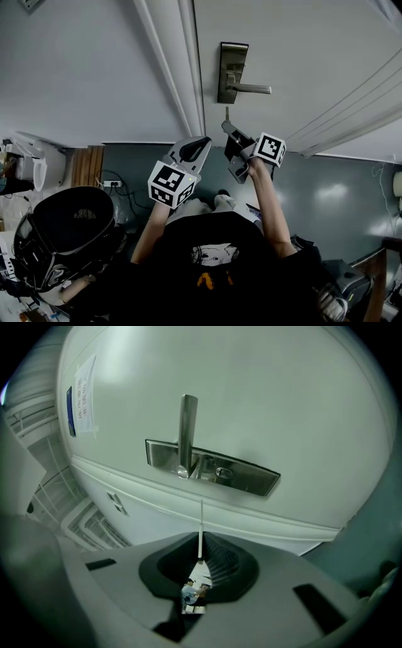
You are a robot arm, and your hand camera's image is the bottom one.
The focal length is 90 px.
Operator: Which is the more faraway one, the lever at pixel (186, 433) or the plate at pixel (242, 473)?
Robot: That would be the plate.
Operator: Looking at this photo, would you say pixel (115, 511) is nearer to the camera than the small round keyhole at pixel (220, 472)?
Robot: no
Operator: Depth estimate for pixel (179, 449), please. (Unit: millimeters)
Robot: 130 mm or so.
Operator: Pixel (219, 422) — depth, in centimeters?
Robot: I'd estimate 14.8 cm.
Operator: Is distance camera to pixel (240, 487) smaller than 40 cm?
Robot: yes
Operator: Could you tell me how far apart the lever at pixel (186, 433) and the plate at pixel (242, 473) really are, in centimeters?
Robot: approx 13.4 cm
